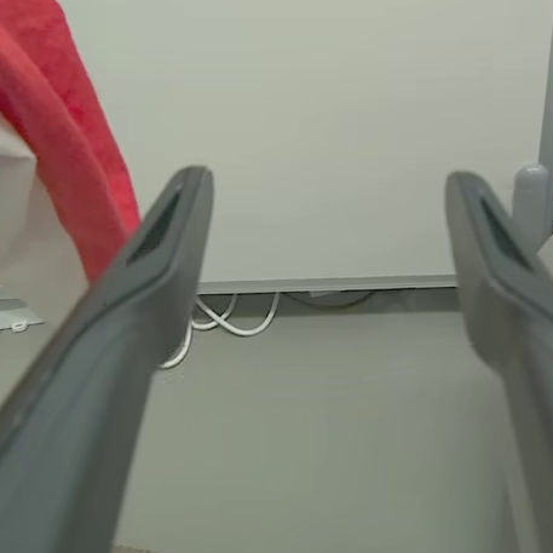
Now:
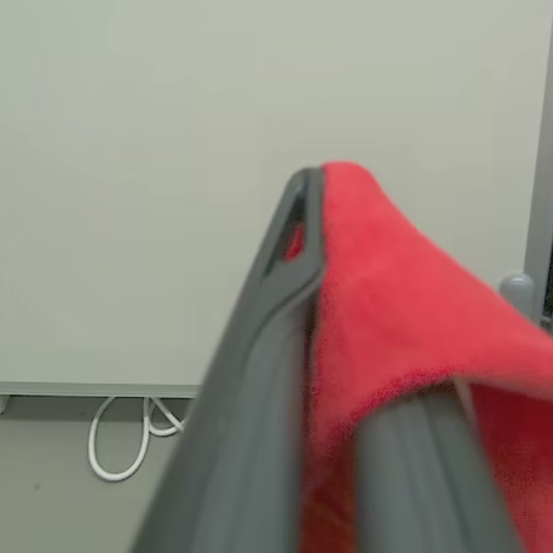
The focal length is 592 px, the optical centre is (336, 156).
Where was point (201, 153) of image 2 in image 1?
[227, 59]
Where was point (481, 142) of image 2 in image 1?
[496, 37]
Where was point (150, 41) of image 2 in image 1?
out of view
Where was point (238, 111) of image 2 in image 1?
[261, 16]
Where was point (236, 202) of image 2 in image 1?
[263, 106]
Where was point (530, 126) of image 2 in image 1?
[544, 19]
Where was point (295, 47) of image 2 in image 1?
out of view
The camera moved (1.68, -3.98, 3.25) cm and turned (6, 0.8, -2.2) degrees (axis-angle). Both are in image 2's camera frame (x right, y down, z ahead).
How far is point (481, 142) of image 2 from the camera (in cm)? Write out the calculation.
In image 1: (496, 37)
Lens distortion: small
Without the rotation = (496, 37) rotated by (-6, -0.8, 2.2) degrees = (488, 107)
Parallax in y = 107 - 142 = -35 px
Pixels from centre = 107 - 156 = -49 px
Depth = (focal length * move down - pixels from centre * move ahead) / parallax = (592 * (-3.98) - (-49) * 3.25) / (-35) = (-2356.16 - (-159.25)) / (-35) = -2196.91 / (-35) = 62.8 cm
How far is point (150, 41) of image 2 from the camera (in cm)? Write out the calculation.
In image 1: out of view, so can't triangulate
Estimated depth ~ 59.7 cm
